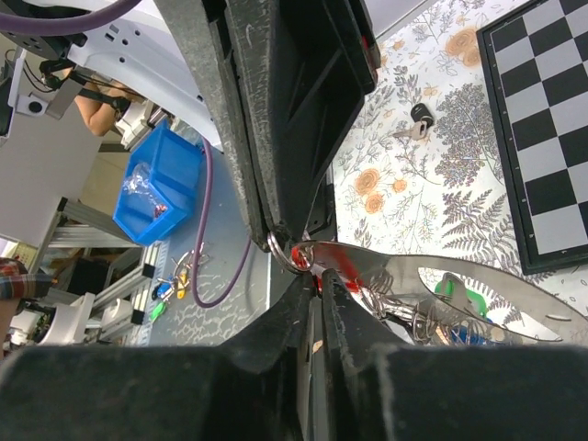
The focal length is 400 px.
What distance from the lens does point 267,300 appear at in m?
0.563

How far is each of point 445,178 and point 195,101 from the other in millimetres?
299

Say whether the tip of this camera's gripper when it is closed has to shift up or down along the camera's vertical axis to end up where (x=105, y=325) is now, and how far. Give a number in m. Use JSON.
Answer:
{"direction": "down", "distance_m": 0.220}

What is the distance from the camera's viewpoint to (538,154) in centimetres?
34.5

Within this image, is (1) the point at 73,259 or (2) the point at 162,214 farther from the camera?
(1) the point at 73,259

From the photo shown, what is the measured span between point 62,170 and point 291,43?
2657mm

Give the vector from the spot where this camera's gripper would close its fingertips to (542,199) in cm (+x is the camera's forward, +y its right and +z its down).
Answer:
(17.7, 20.4, -3.8)

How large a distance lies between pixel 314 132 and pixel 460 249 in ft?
0.943

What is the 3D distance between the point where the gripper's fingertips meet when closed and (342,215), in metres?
0.389

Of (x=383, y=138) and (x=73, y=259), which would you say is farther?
(x=73, y=259)

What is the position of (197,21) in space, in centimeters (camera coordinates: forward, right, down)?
(13.3, -3.1, -6.5)

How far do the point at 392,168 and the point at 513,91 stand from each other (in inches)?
6.32

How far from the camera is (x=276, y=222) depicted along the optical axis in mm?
127

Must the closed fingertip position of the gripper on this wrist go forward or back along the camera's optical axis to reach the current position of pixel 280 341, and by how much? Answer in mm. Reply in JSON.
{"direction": "back", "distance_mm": 68}

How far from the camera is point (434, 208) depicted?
430 millimetres

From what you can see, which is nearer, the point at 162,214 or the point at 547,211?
the point at 547,211

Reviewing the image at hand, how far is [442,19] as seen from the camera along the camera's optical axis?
1.815 feet

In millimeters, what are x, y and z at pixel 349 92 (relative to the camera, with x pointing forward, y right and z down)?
(165, 23, -53)

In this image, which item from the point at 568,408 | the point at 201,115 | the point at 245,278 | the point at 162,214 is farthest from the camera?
the point at 162,214

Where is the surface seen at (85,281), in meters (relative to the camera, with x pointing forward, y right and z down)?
(3.003, -1.524, 0.450)

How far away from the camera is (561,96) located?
35.2 centimetres

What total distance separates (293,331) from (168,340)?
69.6 centimetres

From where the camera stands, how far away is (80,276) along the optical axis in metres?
2.996

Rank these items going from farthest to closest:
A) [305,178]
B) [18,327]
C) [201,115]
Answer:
[18,327] > [201,115] > [305,178]

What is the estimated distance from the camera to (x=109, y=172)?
112.17 inches

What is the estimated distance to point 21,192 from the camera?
2.260m

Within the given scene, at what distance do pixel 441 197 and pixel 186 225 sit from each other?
1.946ft
